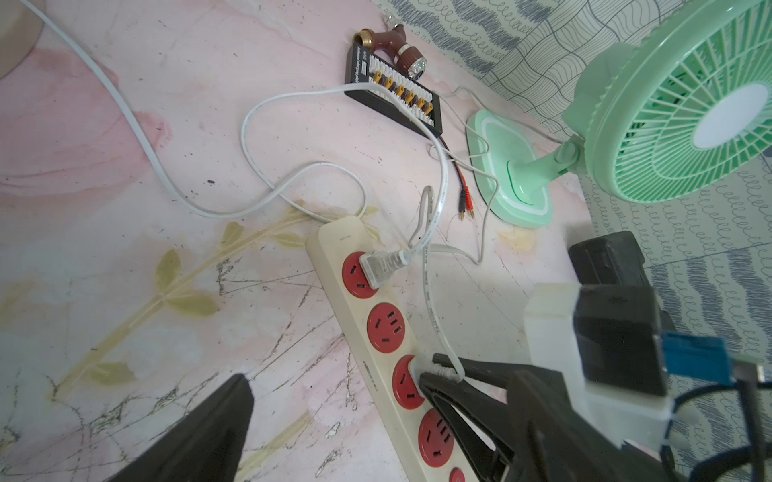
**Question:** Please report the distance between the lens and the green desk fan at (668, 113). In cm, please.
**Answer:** Its depth is about 26.0 centimeters.

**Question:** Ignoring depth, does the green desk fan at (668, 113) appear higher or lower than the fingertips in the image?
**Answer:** The green desk fan at (668, 113) is higher in the image.

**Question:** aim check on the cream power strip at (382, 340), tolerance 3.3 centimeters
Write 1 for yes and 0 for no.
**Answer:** 0

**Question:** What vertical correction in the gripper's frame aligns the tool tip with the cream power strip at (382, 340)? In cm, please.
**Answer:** It's 8.1 centimeters down.

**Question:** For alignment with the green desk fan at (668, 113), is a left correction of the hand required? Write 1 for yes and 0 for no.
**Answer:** 0

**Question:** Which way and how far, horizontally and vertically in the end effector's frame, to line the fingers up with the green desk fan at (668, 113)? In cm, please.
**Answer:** It's 27.8 centimeters right and 6.8 centimeters up.

